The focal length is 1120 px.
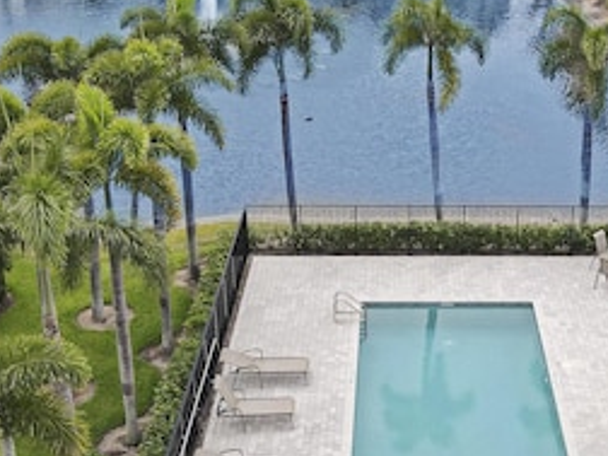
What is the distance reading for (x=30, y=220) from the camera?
54.1 feet

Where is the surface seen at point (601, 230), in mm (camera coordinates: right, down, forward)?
(7585, 60, 28102)

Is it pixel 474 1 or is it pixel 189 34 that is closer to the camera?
pixel 189 34

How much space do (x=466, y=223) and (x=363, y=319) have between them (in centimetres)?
516

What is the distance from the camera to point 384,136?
1536 inches

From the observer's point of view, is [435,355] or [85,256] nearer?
[85,256]

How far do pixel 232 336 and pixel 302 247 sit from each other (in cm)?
460

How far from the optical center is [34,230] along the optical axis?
54.0 feet

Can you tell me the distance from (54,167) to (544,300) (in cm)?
1300

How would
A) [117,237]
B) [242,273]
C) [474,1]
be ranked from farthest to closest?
[474,1]
[242,273]
[117,237]

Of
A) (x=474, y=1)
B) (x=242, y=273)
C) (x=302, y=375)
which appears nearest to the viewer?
(x=302, y=375)

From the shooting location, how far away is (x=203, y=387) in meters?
22.6

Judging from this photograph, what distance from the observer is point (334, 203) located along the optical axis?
33.7 meters

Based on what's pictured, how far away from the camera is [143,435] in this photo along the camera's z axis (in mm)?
21827

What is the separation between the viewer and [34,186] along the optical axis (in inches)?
660

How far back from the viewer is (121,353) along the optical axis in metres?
20.8

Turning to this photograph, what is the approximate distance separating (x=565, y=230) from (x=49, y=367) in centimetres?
1779

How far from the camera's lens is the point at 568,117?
1594 inches

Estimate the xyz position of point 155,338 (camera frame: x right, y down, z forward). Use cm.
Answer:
(-327, 247, 2544)

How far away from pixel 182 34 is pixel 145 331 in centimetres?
700

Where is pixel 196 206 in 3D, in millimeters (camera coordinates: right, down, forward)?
(-3204, -651, 34416)

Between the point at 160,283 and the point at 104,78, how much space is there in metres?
5.63
